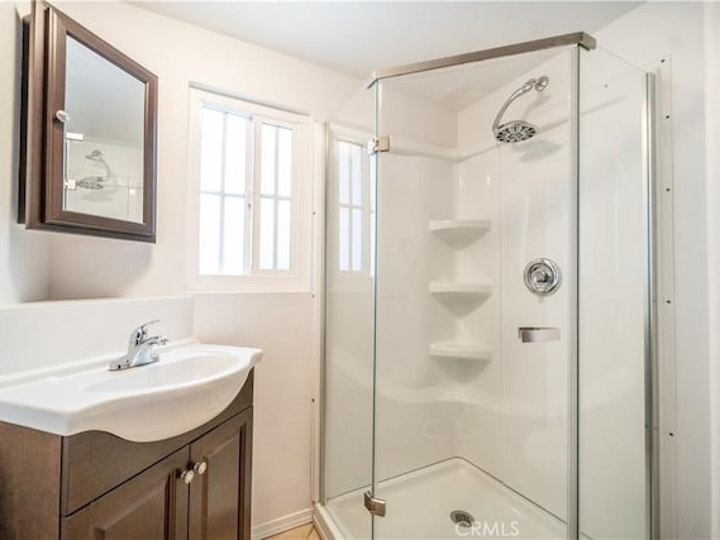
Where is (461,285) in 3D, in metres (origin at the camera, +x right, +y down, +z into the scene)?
(0.52, 0.08, 1.67)

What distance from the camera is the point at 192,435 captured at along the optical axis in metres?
0.87

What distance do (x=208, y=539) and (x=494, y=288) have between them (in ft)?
4.95

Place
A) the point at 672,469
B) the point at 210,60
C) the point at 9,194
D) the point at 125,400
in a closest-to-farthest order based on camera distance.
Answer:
the point at 125,400 < the point at 9,194 < the point at 672,469 < the point at 210,60

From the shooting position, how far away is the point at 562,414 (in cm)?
134

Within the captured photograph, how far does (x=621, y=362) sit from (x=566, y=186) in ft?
2.31

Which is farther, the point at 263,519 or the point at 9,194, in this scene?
the point at 263,519

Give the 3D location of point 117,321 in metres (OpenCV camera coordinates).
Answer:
(-0.79, 0.17, 1.01)

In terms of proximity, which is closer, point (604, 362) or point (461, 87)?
point (604, 362)

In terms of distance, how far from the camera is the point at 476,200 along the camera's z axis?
170cm

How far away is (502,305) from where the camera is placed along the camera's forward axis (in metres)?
1.63

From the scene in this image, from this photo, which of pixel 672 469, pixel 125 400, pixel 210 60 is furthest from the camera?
pixel 210 60

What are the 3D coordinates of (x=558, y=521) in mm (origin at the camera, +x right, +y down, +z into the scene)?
(784, 999, 1307)

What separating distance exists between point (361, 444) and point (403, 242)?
924mm

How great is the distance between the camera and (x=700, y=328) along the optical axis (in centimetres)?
106

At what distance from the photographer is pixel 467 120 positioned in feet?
5.57

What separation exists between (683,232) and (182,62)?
6.36ft

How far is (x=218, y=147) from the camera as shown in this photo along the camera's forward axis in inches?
56.8

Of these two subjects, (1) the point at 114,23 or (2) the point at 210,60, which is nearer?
(1) the point at 114,23

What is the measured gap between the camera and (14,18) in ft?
2.70

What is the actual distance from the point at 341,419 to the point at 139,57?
5.60 feet

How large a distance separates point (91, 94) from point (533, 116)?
66.6 inches

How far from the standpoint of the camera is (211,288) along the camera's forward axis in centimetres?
137
